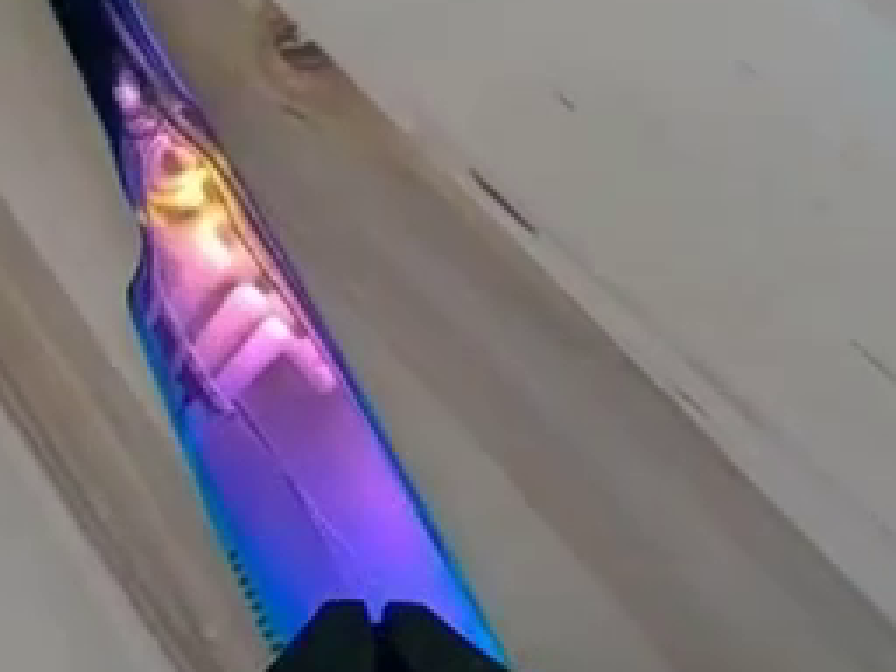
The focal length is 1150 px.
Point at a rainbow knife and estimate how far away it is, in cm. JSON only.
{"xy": [316, 505], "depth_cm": 11.9}
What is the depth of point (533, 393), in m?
0.118
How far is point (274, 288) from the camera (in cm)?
13.0
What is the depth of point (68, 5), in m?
0.156
